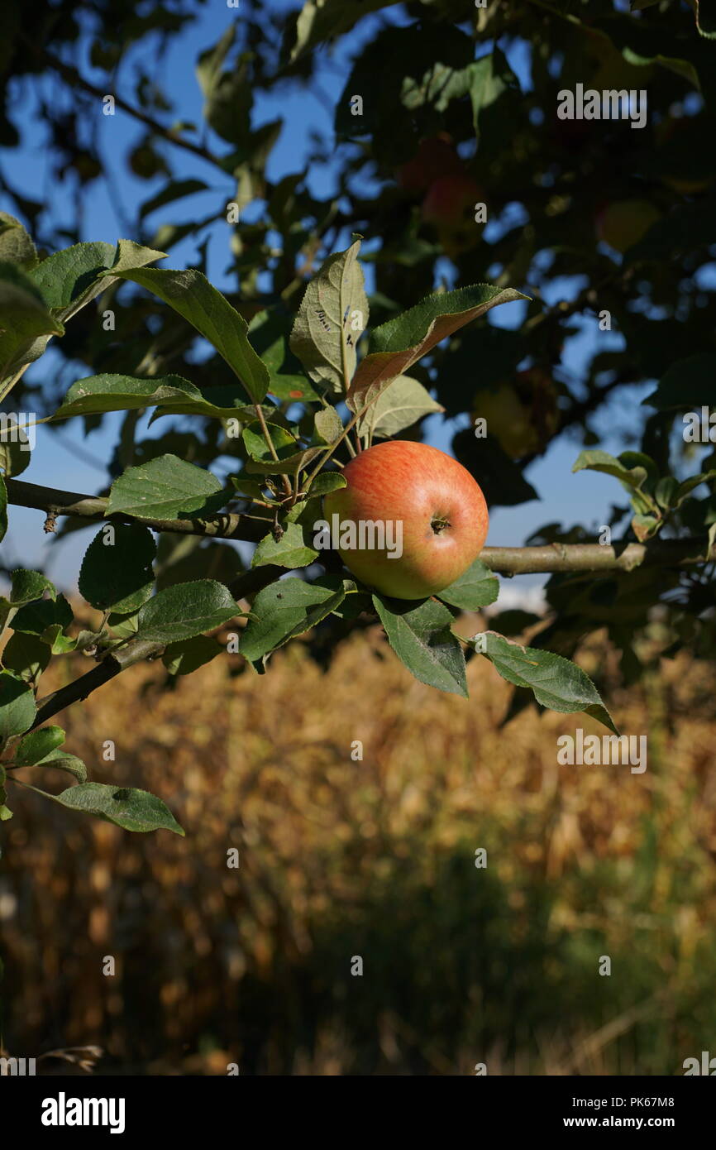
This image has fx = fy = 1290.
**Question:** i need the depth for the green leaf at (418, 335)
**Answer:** about 55.6 cm

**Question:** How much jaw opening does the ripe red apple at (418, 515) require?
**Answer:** about 7.1 cm

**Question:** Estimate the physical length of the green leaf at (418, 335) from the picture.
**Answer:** about 8.5 cm

